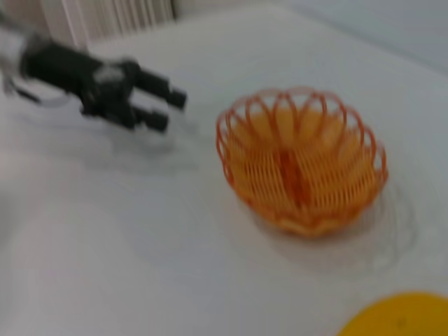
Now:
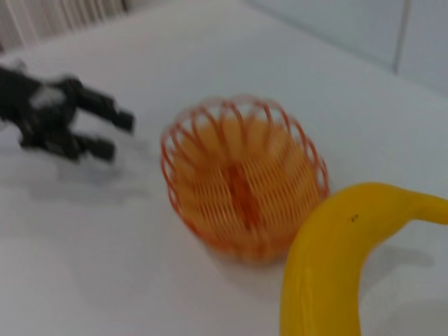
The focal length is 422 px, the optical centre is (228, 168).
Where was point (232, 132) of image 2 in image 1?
[285, 119]
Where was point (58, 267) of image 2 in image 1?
[111, 226]
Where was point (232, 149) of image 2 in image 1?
[285, 135]
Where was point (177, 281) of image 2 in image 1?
[225, 250]
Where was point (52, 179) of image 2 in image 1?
[108, 150]
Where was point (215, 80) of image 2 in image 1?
[267, 76]
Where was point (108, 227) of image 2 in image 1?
[160, 195]
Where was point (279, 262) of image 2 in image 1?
[329, 242]
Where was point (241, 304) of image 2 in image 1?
[289, 277]
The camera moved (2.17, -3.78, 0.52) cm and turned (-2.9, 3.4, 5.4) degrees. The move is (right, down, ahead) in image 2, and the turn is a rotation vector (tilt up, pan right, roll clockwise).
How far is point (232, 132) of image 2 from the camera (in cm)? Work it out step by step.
Same point in image 1: (285, 119)
Lens distortion: small
Without the rotation = (285, 119) rotated by (2.9, -3.4, -5.4) degrees = (254, 94)
Disparity in y = 94 - 132 = -38 px
Pixels from centre = 94 - 168 = -74 px
Depth = (focal length * move down - pixels from centre * move ahead) / disparity = (422 * (-3.78) - (-74) * 0.52) / (-38) = (-1595.16 - (-38.48)) / (-38) = -1556.68 / (-38) = 41.0 cm
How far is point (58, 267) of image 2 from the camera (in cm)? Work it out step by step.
Same point in image 1: (111, 226)
Lens distortion: small
Without the rotation = (111, 226) rotated by (2.9, -3.4, -5.4) degrees = (90, 217)
Disparity in y = 217 - 267 = -50 px
Pixels from centre = 217 - 168 = 49 px
Depth = (focal length * move down - pixels from centre * move ahead) / disparity = (422 * (-3.78) - 49 * 0.52) / (-50) = (-1595.16 - 25.48) / (-50) = -1620.64 / (-50) = 32.4 cm
